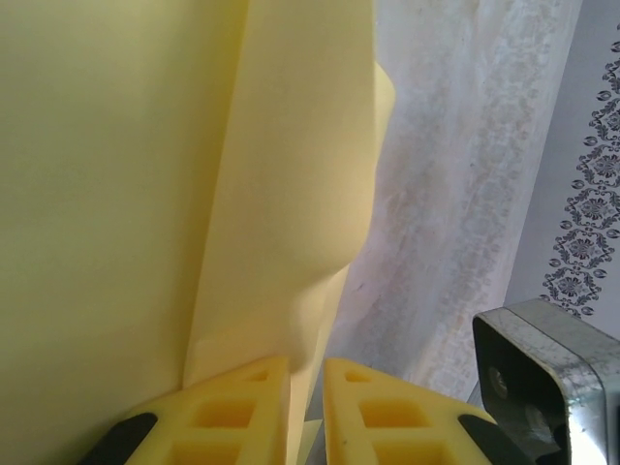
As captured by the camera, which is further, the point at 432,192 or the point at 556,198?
the point at 556,198

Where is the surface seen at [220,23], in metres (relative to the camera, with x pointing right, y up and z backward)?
(-0.014, 0.034, -0.061)

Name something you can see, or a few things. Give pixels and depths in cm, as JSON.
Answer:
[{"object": "paper", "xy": [145, 174], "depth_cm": 5.8}, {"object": "grey metal block", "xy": [547, 378], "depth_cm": 8.8}]

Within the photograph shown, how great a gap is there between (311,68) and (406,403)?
0.232 feet

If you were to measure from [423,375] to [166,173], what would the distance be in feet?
0.747

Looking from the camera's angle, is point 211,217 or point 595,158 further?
point 595,158

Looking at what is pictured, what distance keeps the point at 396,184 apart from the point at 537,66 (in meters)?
0.248

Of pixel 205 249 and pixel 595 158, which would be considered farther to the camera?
pixel 595 158

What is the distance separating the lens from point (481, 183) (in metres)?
0.239

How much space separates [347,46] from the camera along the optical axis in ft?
0.297

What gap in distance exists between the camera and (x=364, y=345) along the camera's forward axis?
5.78 inches

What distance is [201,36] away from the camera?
0.194 ft

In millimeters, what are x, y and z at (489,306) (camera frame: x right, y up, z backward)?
(202, -77, -411)

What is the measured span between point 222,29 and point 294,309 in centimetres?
6.7

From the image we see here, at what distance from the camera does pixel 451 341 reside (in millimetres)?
289

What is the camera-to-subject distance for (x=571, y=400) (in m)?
0.083

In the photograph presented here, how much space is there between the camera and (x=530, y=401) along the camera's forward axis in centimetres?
9.9

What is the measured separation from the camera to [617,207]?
518mm
